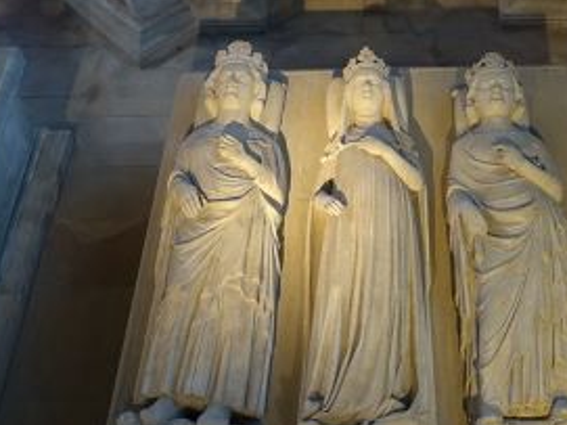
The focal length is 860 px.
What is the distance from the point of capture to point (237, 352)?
379 cm

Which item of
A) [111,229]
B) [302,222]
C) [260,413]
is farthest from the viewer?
[111,229]

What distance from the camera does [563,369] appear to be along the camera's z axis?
3524mm

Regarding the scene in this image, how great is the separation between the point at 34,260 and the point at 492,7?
148 inches

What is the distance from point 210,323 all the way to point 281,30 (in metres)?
3.32

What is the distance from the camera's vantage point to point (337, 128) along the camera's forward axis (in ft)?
14.8

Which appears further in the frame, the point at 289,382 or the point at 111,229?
the point at 111,229

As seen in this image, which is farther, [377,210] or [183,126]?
[183,126]

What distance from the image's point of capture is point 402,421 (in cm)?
341

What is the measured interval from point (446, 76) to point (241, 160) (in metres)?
1.38

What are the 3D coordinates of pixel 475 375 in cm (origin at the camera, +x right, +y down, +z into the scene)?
(82, 70, 360)

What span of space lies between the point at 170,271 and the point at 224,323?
419 mm

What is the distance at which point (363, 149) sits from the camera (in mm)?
4207

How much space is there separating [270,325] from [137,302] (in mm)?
721

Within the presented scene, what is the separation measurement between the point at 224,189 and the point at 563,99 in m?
1.98

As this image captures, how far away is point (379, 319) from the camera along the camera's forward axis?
3.70 meters

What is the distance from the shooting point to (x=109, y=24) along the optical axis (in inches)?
260

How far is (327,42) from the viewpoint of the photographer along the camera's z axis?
6.43 meters

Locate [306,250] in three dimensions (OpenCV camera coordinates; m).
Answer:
(0.12, 0.19, 4.24)

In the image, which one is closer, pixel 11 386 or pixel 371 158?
pixel 371 158

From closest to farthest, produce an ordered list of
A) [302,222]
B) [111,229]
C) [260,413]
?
[260,413] < [302,222] < [111,229]

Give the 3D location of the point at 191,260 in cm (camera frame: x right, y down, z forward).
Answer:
(-42, 22, 404)

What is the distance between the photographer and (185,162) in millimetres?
4373
